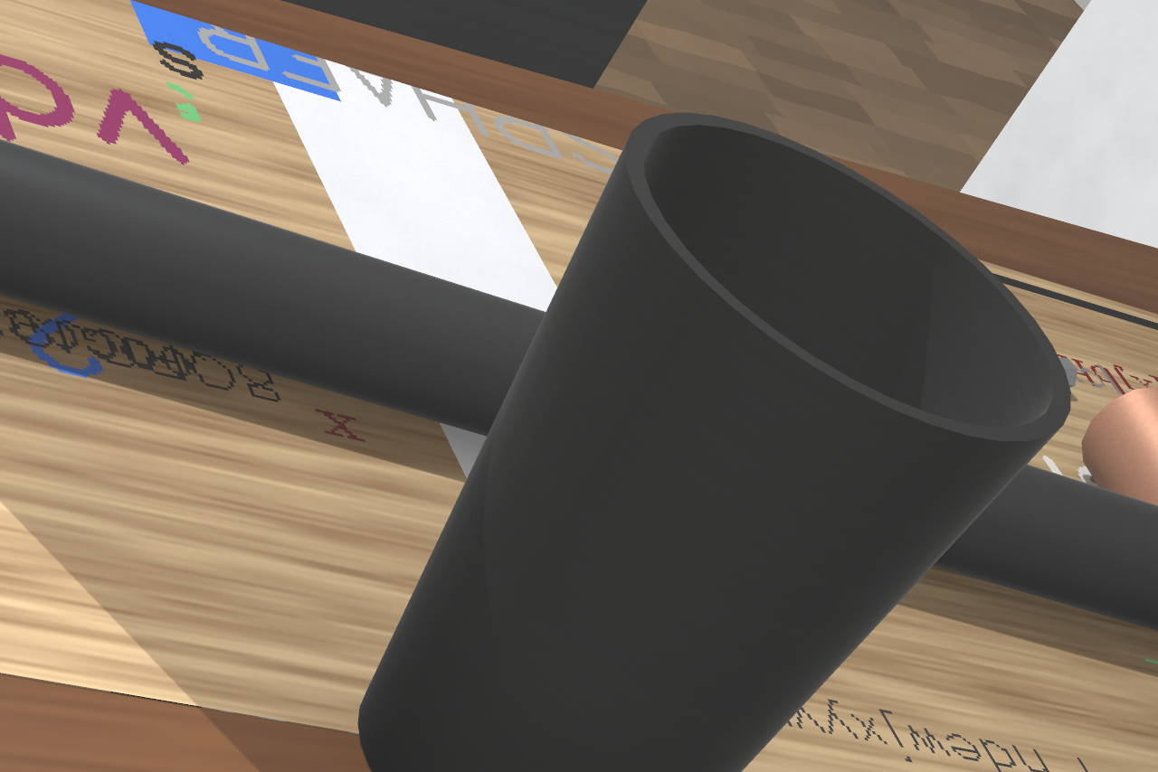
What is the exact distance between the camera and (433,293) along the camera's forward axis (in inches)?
21.98

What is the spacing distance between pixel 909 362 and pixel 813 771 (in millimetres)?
94

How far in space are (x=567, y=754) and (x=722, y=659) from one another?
29mm

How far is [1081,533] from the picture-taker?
63.0cm

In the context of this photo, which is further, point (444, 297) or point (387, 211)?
point (387, 211)

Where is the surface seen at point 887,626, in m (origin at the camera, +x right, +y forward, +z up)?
(0.059, 0.604, -0.046)

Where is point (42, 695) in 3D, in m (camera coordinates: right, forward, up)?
(-0.076, 0.453, -0.044)

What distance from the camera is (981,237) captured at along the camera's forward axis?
80.0 centimetres

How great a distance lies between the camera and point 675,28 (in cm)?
322.0

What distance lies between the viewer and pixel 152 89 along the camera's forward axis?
2.054 feet

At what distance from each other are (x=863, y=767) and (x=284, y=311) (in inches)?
5.05

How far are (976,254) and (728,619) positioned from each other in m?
0.36

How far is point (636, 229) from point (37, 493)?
11.6 cm

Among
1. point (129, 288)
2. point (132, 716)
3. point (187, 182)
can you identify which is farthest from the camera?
point (187, 182)

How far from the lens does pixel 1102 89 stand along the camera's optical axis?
2.49 metres

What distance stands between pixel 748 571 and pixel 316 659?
89mm

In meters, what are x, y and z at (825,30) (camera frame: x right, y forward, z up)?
(0.268, 3.457, 0.387)

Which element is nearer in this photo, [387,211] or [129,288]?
[129,288]

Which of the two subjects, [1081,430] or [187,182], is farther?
[1081,430]

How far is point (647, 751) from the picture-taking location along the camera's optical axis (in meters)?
0.46

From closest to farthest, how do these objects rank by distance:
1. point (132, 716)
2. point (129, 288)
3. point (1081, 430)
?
1. point (132, 716)
2. point (129, 288)
3. point (1081, 430)

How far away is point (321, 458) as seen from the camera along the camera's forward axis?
0.55 meters

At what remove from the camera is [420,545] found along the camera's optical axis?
0.54 meters
